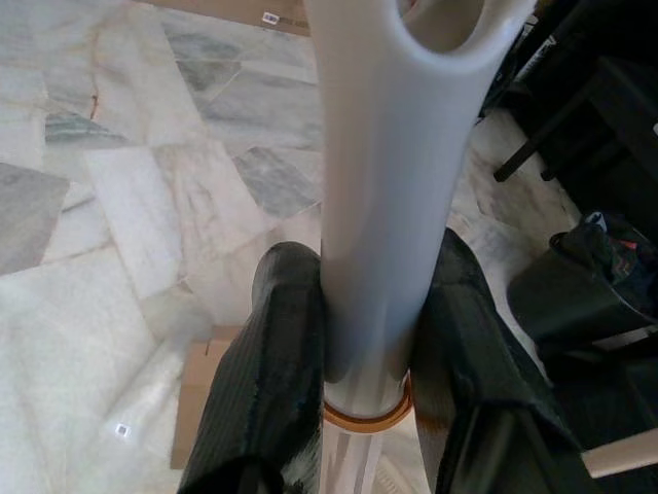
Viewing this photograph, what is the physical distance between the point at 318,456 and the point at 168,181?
89.9 centimetres

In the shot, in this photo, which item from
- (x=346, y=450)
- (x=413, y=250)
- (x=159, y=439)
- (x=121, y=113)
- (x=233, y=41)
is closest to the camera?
(x=413, y=250)

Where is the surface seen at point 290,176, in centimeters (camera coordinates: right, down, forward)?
(-10.9, -17.2, 101.7)

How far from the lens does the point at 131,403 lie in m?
0.644

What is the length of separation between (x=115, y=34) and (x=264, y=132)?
0.441 m

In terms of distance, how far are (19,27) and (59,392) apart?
82.3 centimetres

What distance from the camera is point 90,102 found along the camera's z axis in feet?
2.943

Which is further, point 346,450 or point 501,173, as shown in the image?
point 501,173

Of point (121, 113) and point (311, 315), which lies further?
point (121, 113)

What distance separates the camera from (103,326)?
688 millimetres

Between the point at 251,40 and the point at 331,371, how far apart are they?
4.441 ft

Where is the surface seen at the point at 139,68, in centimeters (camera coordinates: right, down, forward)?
(-47.6, -43.4, 100.2)

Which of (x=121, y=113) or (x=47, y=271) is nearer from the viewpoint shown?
(x=47, y=271)

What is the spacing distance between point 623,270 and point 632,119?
40.0 cm

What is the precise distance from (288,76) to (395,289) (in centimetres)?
127.5

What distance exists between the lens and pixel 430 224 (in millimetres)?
63

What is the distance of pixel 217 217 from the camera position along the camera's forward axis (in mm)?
876

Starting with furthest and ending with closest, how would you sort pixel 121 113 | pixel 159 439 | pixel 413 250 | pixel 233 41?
pixel 233 41 → pixel 121 113 → pixel 159 439 → pixel 413 250

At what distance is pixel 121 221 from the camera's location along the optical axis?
31.23 inches

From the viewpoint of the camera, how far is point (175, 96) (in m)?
1.004

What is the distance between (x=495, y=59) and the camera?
61mm

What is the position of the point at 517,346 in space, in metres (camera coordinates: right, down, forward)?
(0.028, 0.015, 0.064)

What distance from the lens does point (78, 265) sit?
0.722 meters
